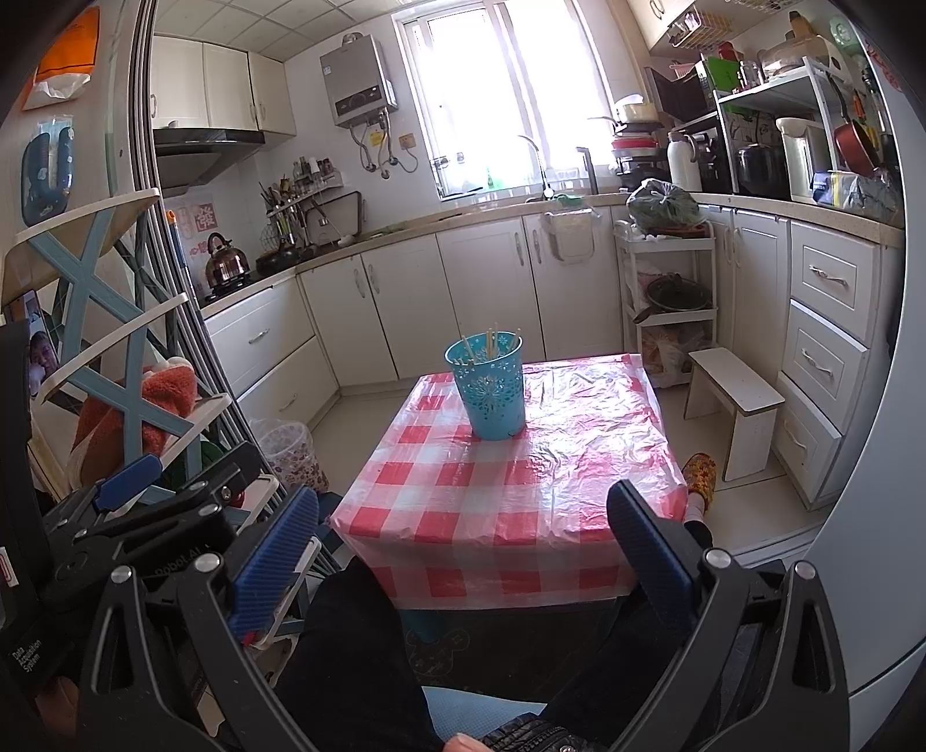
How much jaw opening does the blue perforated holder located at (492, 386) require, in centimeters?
Roughly 11.5cm.
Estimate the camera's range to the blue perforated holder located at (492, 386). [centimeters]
About 56.4cm from the camera.
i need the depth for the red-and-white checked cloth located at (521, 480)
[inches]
Its depth is about 20.4in.
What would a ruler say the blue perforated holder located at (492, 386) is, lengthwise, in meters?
Looks like 0.200m.
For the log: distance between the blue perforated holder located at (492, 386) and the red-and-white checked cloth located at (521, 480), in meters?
Just about 0.155m.
